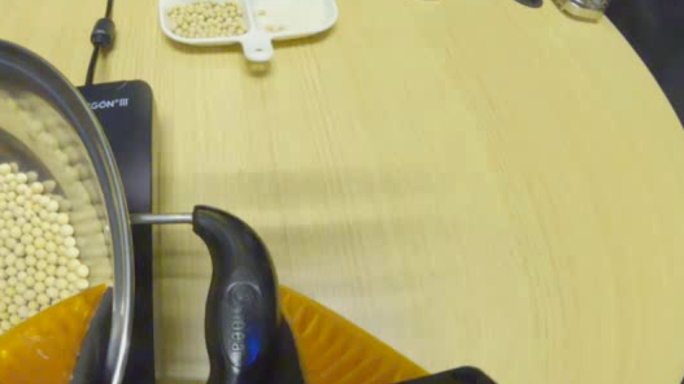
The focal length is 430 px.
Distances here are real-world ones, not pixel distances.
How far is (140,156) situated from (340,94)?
0.552 feet

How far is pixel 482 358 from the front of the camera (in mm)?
245

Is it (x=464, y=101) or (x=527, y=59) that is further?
(x=527, y=59)

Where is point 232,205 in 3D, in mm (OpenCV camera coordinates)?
(-69, 10, 258)

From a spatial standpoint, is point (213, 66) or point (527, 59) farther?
point (527, 59)

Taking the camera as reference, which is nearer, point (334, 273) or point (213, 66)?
point (334, 273)

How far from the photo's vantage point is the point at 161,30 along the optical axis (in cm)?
31.3

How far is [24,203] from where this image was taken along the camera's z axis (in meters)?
0.161

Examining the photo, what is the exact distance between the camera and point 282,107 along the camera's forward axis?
0.300 m

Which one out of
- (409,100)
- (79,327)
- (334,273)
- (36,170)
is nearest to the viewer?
(79,327)

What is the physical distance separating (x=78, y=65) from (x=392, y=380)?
1.112 feet

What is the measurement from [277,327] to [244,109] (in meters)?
0.216

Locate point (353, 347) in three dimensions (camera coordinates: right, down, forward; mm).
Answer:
(7, 49, 111)

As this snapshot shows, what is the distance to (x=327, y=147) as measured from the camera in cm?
29.1

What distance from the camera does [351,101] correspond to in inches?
12.36

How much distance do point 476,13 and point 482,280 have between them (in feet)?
1.008

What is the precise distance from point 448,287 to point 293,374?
0.186 metres

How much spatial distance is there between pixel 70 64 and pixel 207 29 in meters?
0.124

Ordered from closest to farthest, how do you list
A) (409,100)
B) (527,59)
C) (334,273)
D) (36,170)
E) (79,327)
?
(79,327) < (36,170) < (334,273) < (409,100) < (527,59)

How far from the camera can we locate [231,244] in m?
0.124

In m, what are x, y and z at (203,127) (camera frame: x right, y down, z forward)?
(-0.098, -0.052, 0.280)

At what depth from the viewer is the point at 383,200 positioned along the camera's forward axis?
0.281 m

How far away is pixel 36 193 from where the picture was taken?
0.165m
